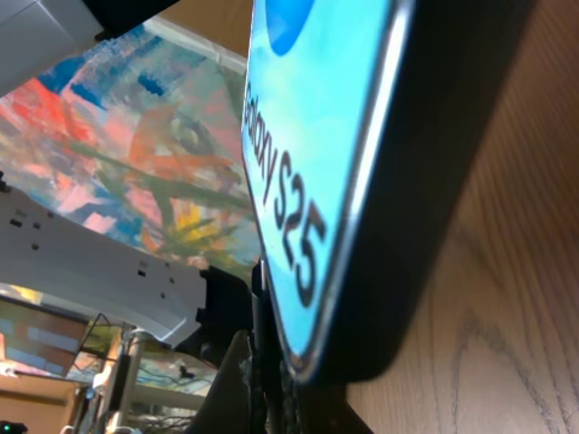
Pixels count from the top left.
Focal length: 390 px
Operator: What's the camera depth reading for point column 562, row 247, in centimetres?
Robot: about 26.9 centimeters
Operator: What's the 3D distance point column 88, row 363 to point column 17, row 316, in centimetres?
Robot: about 80.3 centimeters
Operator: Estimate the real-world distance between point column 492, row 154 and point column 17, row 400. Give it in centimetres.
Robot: about 402.0 centimeters
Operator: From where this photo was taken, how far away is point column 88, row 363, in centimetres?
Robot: about 215.1 centimeters
